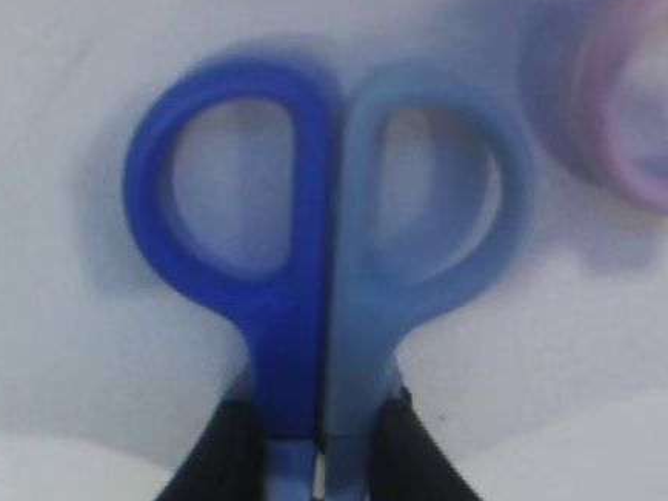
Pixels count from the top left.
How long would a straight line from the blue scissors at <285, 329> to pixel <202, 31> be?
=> 4.2 cm
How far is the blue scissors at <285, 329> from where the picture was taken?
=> 10.7 cm
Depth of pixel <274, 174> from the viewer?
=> 10.1 cm
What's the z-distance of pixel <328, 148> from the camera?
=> 9.9 cm
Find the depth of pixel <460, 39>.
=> 10.0 cm
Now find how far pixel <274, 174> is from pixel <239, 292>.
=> 1.7 cm
